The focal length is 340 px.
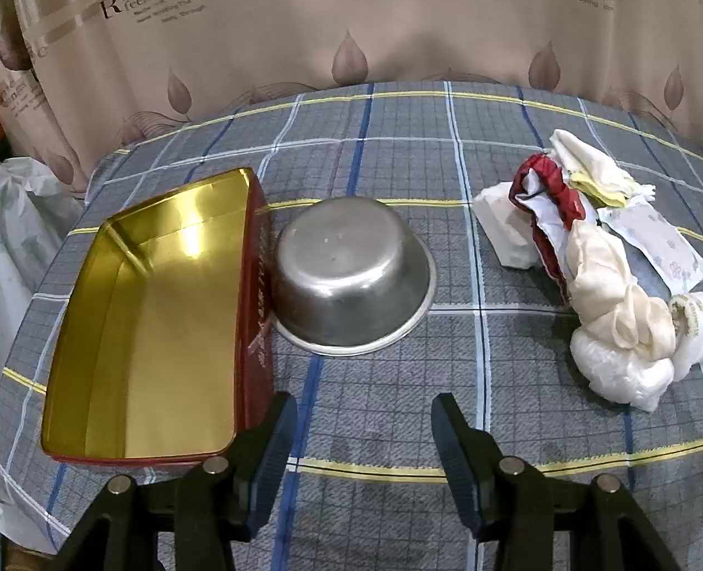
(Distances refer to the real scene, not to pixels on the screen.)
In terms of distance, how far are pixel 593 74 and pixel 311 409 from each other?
1.861 feet

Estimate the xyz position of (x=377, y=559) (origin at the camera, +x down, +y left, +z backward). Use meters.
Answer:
(0.142, -0.012, -0.135)

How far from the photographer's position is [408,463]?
166 millimetres

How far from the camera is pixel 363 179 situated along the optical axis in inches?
12.42

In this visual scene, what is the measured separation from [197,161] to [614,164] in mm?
462

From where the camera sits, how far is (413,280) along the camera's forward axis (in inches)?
8.62

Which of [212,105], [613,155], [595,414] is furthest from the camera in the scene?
[212,105]

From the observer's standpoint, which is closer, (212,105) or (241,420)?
(241,420)

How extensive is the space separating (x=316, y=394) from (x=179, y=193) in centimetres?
22.3

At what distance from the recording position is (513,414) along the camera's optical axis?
0.172m

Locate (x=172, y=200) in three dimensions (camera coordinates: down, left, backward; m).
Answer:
(-0.083, 0.170, -0.284)

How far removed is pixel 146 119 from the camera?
19.35 inches

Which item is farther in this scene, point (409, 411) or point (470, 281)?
point (470, 281)

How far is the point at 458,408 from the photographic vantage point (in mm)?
100

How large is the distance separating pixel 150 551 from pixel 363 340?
17.4 centimetres

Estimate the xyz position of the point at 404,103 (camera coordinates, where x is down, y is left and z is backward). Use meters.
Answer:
(-0.239, -0.066, -0.394)

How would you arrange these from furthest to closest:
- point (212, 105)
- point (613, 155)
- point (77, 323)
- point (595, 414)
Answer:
point (212, 105) → point (613, 155) → point (77, 323) → point (595, 414)

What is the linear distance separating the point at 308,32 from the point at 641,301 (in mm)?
480

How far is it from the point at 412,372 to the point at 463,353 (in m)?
0.035

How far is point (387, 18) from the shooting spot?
1.135ft

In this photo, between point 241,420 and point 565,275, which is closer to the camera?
point 241,420

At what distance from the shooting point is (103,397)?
0.698 ft

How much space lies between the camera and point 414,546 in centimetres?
13.6
